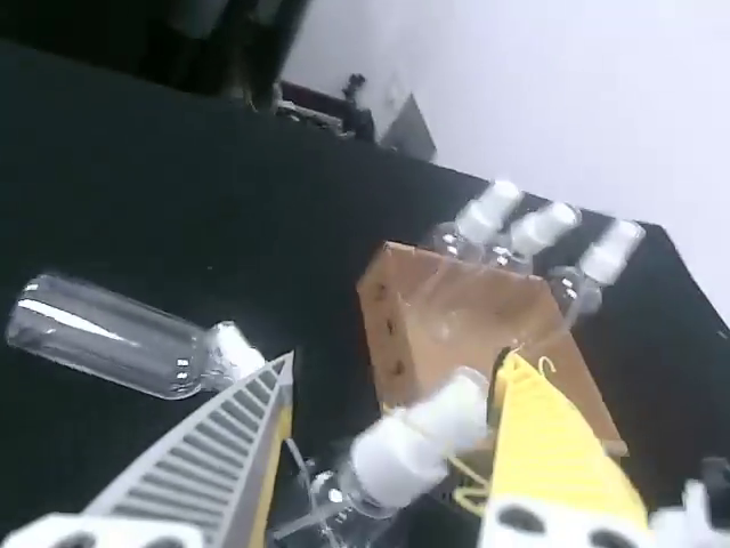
What distance separates the box at pixel x=394, y=331 from the camera? I need it in centimeters.
36.0 cm
How much distance separates the camera from point x=532, y=422? I need it in centimeters.
9.8 cm
Determine whether point x=577, y=136 or point x=152, y=233 is closer to the camera.
Point x=152, y=233
